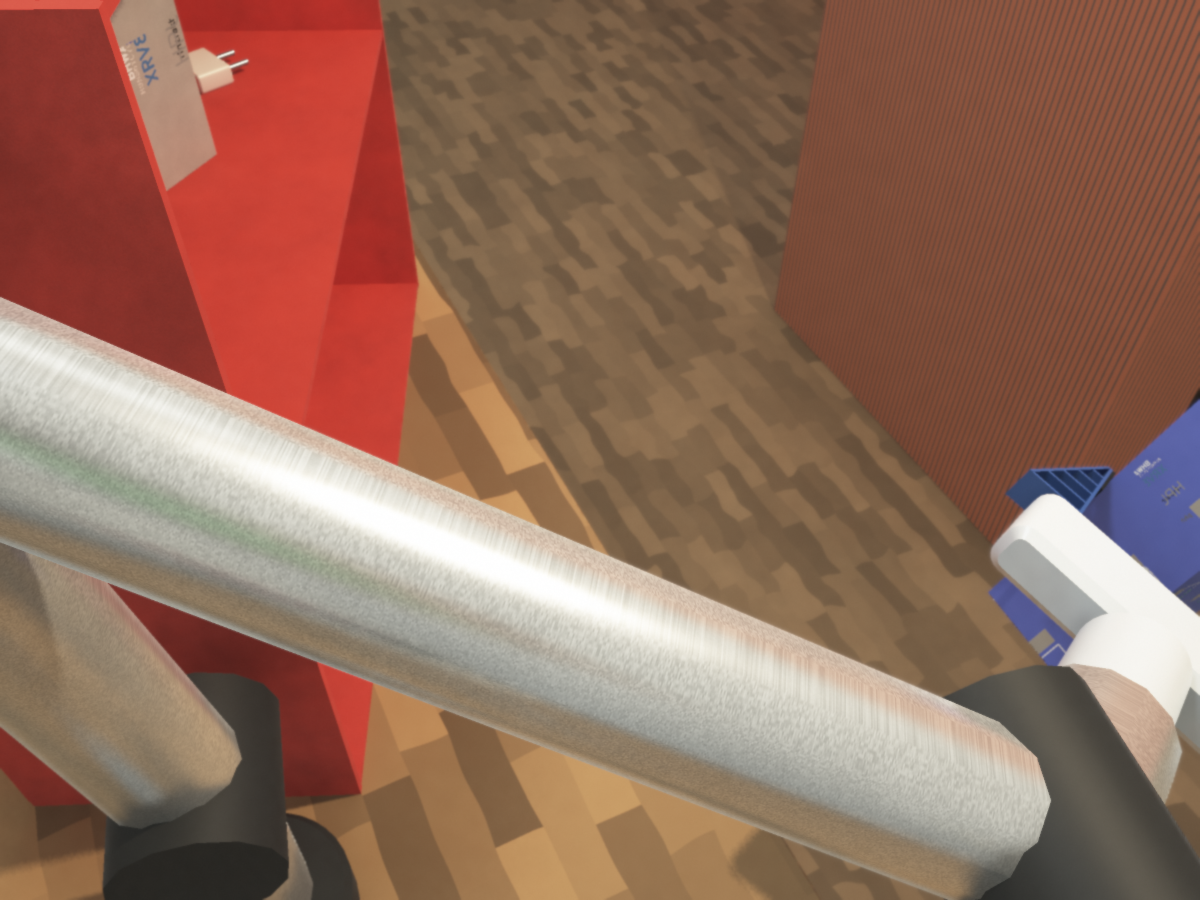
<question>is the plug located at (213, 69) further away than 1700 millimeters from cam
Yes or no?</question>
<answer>No.</answer>
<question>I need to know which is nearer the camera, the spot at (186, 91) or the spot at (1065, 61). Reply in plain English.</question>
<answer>That would be the spot at (186, 91).</answer>
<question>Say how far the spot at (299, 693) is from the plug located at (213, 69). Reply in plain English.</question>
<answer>I get 451 millimeters.</answer>
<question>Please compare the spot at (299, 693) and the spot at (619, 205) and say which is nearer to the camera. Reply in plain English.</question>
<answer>the spot at (299, 693)</answer>
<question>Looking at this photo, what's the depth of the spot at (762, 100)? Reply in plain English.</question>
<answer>Its depth is about 2989 millimeters.</answer>
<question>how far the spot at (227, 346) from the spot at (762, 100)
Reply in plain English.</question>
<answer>About 2662 millimeters.</answer>
